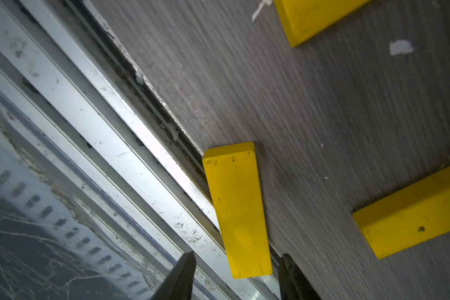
[INFO] fingertip plane to the yellow bar at (230, 163): 24 millimeters.
[INFO] end effector lateral offset to the yellow bar at (230, 163): 8 millimeters to the left.
[INFO] left or right the block at (308, 11): Right.
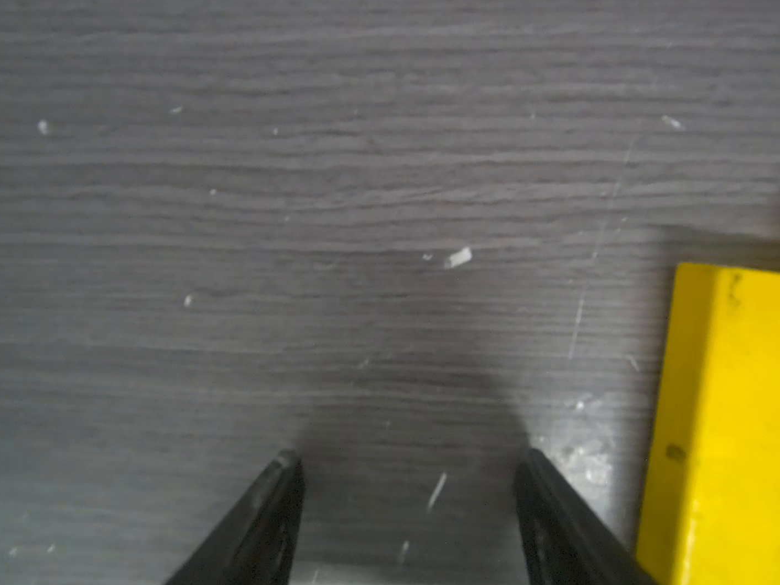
[INFO] end effector lateral offset to the yellow building block at (757, 355): 75 millimeters to the right.
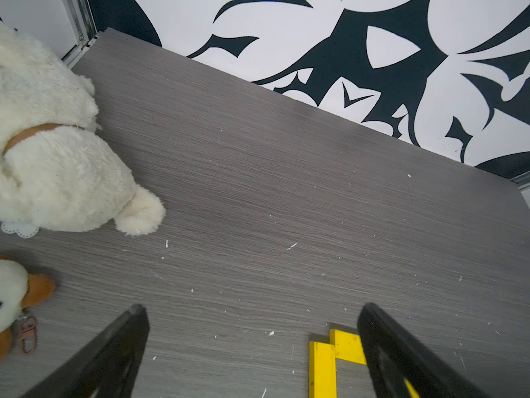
[INFO] end effector lateral offset to the white plush toy: 190 millimeters to the left.
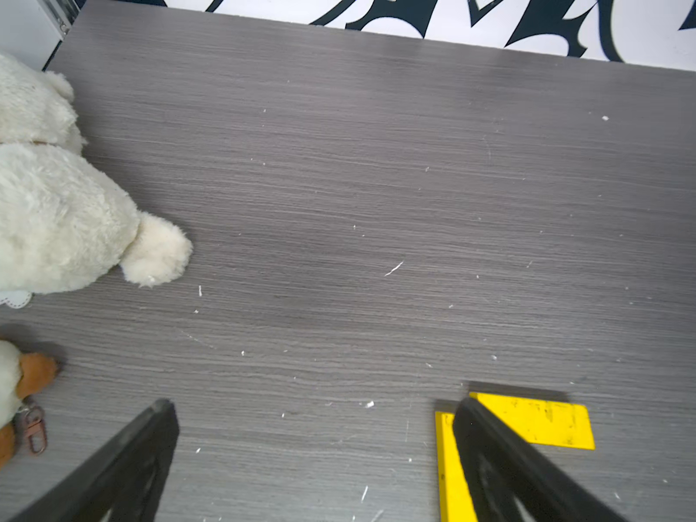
[INFO] end effector lateral offset to the white plush toy: 196 millimeters to the left.
